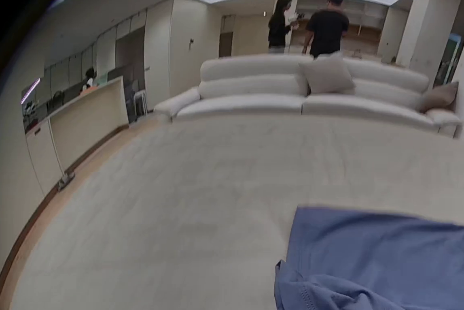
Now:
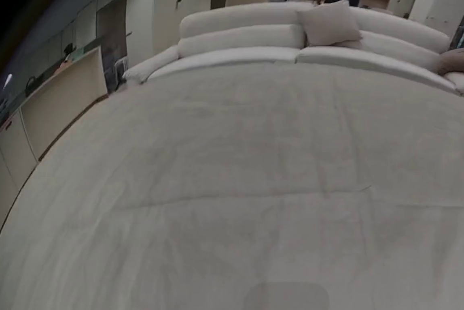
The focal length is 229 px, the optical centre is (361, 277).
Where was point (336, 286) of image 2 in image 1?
[339, 198]
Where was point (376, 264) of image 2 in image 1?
[355, 194]
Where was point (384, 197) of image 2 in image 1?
[360, 176]
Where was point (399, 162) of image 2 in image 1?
[370, 165]
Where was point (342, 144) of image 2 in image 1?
[342, 158]
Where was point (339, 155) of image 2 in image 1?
[340, 162]
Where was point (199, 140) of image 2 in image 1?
[270, 153]
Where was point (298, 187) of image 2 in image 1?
[323, 172]
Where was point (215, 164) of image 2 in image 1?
[284, 163]
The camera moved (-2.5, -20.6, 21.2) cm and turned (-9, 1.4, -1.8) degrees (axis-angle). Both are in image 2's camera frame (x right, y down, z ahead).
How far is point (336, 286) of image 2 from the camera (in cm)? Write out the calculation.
In image 1: (339, 198)
Lens distortion: small
Corrected for the turn = (339, 198) rotated by (9, -1.4, 1.8) degrees = (335, 154)
Disparity in y = 154 - 286 = -132 px
Pixels from centre = 154 - 277 = -123 px
Depth = (focal length * move down - pixels from centre * move ahead) / disparity = (229 * (-20.6) - (-123) * 21.2) / (-132) = (-4717.4 - (-2607.6)) / (-132) = -2109.8 / (-132) = 16.0 cm
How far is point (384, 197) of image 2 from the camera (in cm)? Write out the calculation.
In image 1: (360, 176)
Lens distortion: too large to triangulate
Estimated depth: about 20.4 cm
